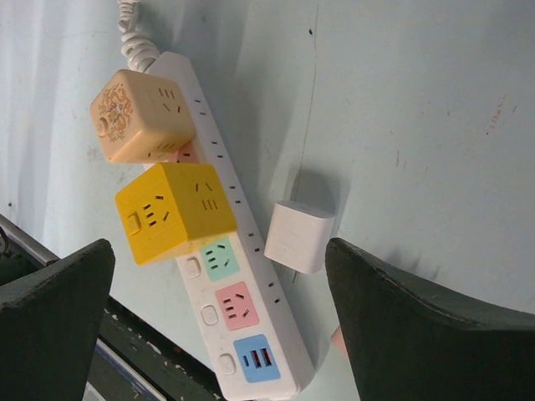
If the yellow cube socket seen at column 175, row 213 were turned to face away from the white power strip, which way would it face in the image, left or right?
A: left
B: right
A
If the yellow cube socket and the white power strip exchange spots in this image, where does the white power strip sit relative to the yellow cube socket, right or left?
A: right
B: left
B
